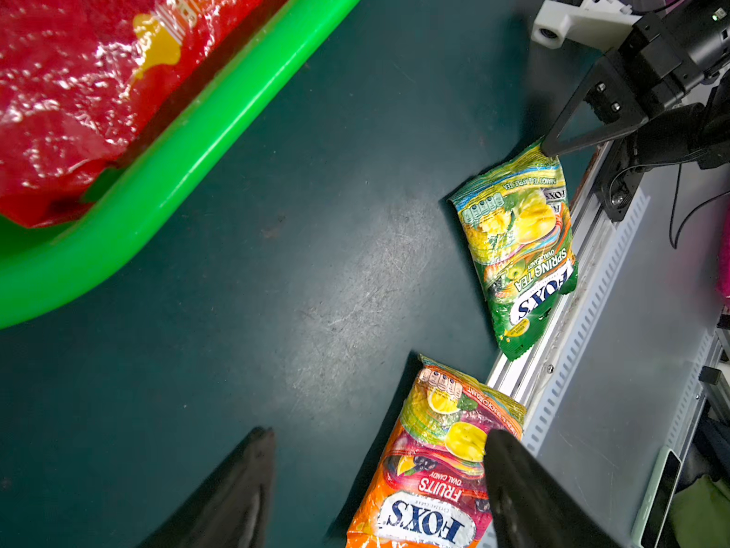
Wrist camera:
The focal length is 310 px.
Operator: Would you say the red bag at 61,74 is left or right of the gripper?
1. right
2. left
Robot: 2.
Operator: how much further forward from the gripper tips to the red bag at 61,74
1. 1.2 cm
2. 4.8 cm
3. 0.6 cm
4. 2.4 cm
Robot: 2.
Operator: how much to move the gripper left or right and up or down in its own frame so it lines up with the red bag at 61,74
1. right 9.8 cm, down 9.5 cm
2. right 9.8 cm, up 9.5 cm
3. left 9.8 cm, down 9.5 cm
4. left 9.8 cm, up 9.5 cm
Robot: 4.
